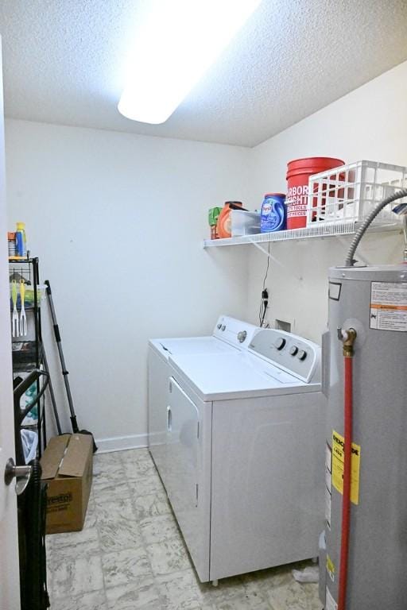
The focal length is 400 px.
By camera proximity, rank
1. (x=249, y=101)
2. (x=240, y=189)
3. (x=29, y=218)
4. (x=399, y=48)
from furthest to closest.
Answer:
(x=240, y=189), (x=29, y=218), (x=249, y=101), (x=399, y=48)

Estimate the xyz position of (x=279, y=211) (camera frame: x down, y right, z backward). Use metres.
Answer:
(-0.50, 0.41, -2.13)

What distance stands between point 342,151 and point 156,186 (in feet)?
4.59

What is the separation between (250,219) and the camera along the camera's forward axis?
264 cm

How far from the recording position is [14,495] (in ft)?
3.33

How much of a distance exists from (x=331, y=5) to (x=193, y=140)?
1713 mm

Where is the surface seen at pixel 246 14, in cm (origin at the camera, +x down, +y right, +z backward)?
(-95, 14, -130)

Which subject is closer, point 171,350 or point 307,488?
point 307,488

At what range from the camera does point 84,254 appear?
2902 mm

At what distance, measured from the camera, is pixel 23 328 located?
2475 mm

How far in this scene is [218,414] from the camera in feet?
5.68

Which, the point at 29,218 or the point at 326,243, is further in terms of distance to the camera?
the point at 29,218

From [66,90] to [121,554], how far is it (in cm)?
251

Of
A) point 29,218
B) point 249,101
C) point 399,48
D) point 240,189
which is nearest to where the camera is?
point 399,48

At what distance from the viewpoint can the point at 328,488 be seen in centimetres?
134

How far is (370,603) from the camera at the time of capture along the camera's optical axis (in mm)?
1190

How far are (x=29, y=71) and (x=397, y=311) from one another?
206 cm

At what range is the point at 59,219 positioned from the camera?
282 cm

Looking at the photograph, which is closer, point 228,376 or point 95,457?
point 228,376

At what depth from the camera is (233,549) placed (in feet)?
5.98

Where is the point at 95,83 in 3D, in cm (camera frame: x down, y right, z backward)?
(-117, -57, -209)

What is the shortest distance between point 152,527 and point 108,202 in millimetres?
2164

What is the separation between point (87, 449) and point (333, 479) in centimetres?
176
